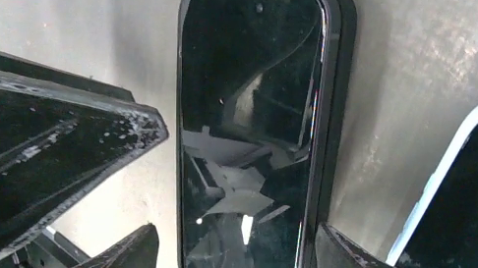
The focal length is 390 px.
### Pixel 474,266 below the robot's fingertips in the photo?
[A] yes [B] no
[A] yes

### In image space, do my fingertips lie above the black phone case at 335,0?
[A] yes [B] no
[B] no

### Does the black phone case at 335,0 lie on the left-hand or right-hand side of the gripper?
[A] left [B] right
[B] right

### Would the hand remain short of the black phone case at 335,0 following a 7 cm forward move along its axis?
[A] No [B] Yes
[A] No

